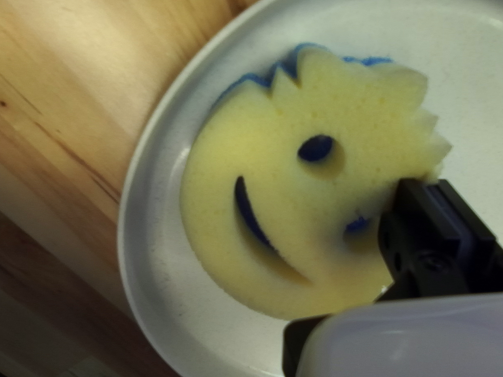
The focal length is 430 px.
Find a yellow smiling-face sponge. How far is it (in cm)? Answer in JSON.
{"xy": [364, 109], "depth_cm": 14.6}
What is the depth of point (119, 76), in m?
0.169
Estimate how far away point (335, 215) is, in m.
0.161
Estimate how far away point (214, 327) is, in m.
0.234
